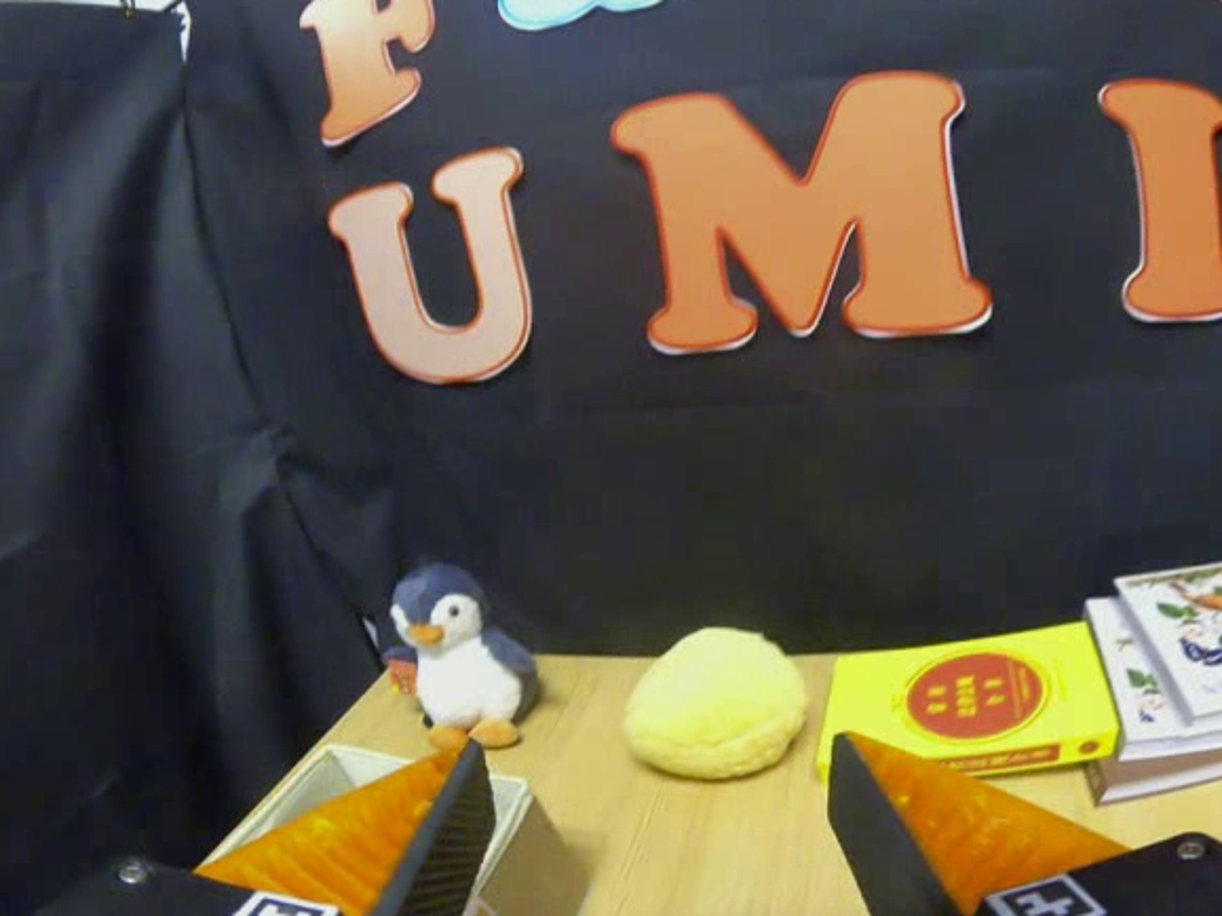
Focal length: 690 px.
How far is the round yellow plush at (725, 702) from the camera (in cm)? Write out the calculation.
Physical size: about 15.8 cm
Endpoints: (627, 702), (805, 702)
Apparent size = 805 - 627 = 178 px
Depth = focal length * physical size / apparent size = 690 * 15.8 / 178 = 61.2 cm
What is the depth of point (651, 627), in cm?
94.6
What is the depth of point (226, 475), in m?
0.981
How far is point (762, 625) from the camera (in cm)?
87.6
